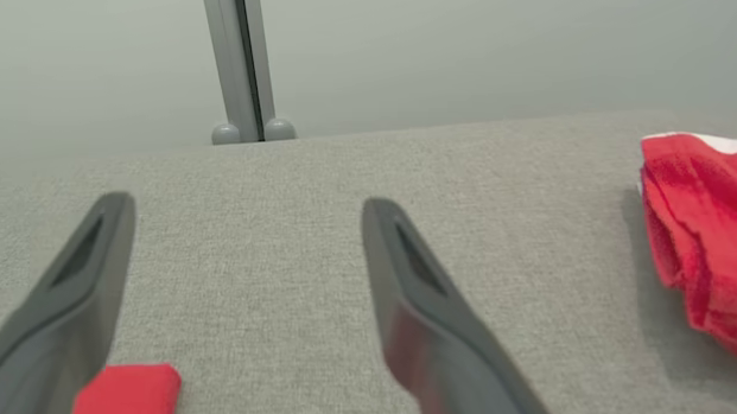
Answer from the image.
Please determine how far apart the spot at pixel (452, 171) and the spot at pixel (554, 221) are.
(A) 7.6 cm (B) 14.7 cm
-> A
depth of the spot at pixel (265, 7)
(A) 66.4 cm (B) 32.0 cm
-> A
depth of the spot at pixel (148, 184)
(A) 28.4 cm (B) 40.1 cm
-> B
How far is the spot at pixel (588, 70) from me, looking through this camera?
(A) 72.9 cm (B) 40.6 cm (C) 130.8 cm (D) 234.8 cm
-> A
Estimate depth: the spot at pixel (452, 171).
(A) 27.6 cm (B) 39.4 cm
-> B
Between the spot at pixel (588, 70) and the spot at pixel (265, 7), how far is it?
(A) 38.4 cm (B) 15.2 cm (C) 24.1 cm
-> A
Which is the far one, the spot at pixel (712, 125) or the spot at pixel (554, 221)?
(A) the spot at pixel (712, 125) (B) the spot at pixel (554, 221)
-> A
